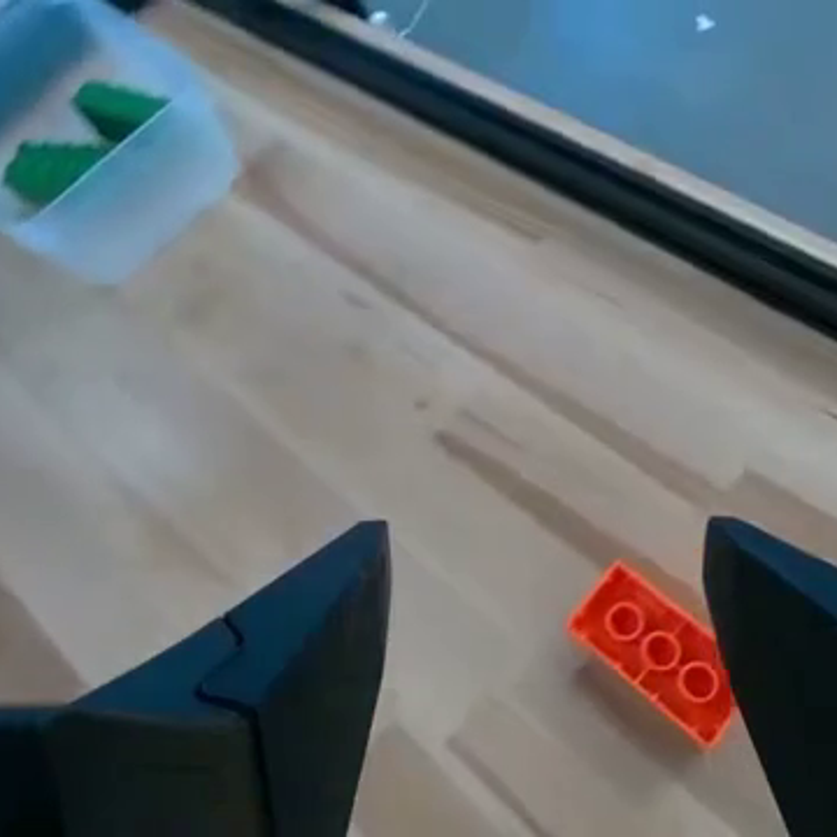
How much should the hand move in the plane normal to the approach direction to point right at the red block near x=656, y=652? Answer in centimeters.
5.2 centimeters right, 12.0 centimeters down
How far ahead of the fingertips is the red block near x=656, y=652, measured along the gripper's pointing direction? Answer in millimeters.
132 millimeters
